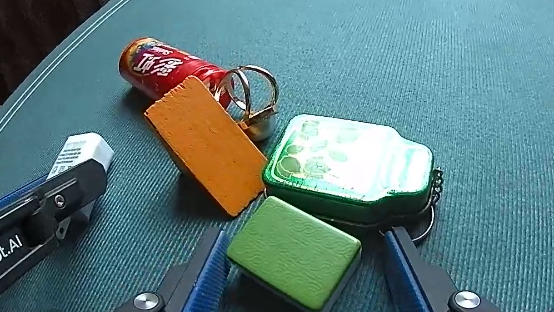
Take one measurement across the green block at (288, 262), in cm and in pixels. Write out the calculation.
Real span ≈ 2.9 cm
Edge pixels: (270, 291), (318, 218)
Apparent span = √((318 − 270)² + (291 − 218)²) = 87 px
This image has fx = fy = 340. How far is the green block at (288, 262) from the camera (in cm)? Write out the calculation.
Distance from the camera = focal length × real span ÷ apparent span = 340 × 2.9 ÷ 87 = 11.3 cm
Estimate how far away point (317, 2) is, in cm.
26.0
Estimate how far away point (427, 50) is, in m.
0.203
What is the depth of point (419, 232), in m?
0.126
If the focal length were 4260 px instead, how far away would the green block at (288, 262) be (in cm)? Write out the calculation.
Distance from the camera = focal length × real span ÷ apparent span = 4260 × 2.9 ÷ 87 = 142.0 cm
